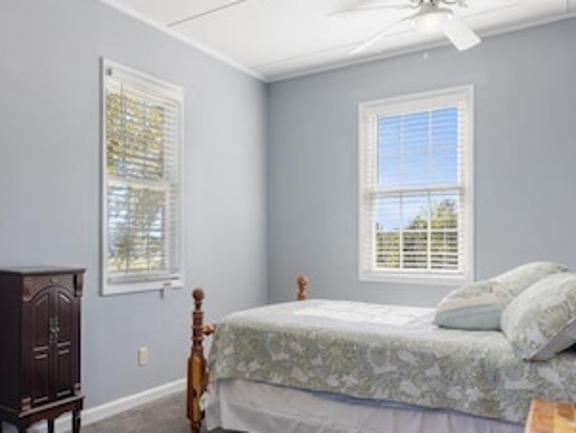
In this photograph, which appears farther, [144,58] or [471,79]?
[471,79]

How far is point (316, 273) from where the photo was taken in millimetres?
5293

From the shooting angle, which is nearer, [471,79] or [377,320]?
[377,320]

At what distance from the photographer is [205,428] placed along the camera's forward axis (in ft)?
10.9

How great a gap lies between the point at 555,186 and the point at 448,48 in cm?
133

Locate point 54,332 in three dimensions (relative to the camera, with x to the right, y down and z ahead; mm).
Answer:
(-1228, 609, 2750)

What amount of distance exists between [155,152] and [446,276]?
251 centimetres

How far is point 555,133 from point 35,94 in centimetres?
360

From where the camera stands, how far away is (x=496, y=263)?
4693 mm

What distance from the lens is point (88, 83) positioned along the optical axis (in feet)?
11.5

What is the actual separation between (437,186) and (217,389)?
2.65 meters

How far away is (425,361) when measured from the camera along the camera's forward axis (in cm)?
274

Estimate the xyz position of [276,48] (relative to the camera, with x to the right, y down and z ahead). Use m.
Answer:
(-0.13, -1.36, 4.81)

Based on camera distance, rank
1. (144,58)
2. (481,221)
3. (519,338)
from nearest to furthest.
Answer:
(519,338) < (144,58) < (481,221)

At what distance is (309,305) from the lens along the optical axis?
3.92 m

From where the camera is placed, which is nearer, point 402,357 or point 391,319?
point 402,357

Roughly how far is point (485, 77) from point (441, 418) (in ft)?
9.69

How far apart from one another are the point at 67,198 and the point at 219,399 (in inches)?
60.2

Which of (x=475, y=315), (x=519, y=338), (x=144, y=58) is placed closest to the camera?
(x=519, y=338)

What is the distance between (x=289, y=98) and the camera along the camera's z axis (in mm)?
5524

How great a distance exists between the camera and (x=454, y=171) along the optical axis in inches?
194

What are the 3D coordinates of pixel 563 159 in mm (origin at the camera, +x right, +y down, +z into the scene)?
(1867, -374, 4541)

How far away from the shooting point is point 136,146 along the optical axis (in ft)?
13.0
